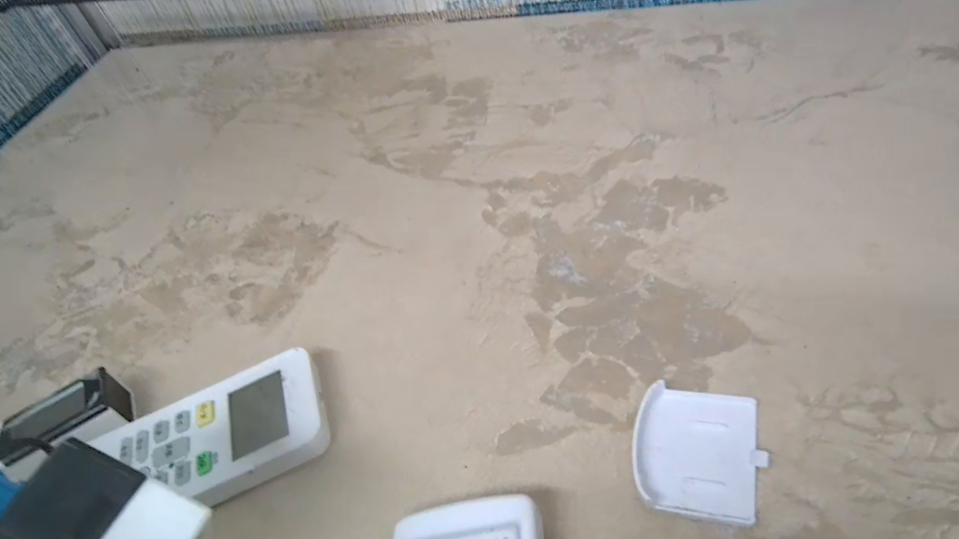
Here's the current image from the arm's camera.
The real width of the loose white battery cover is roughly 47 mm.
